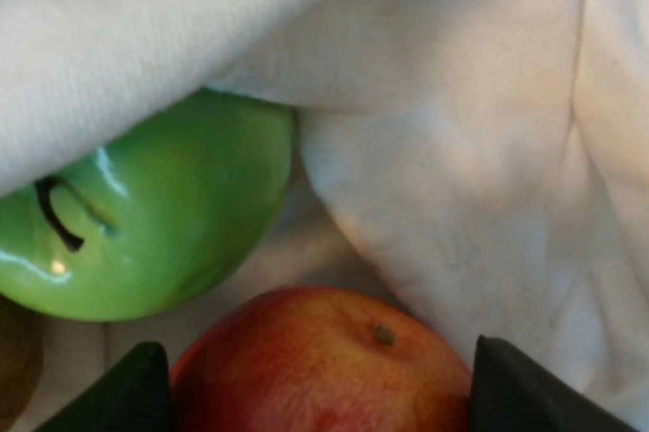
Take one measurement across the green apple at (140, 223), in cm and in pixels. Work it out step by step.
Real size ~ 6.1 cm
Edges: (7, 297), (293, 141)
Apparent size = sqrt((293 - 7)**2 + (297 - 141)**2) = 326 px
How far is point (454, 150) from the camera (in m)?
0.14
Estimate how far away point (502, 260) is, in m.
0.15
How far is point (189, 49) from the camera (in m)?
0.07
